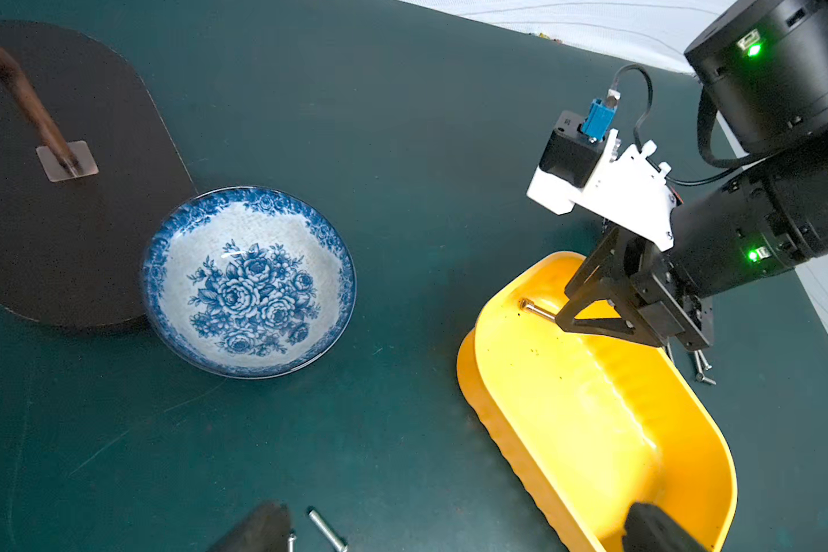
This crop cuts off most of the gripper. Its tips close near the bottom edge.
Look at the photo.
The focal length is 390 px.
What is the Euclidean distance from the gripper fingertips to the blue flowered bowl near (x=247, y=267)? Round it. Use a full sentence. The separation between the fingertips and the blue flowered bowl measures 24 cm.
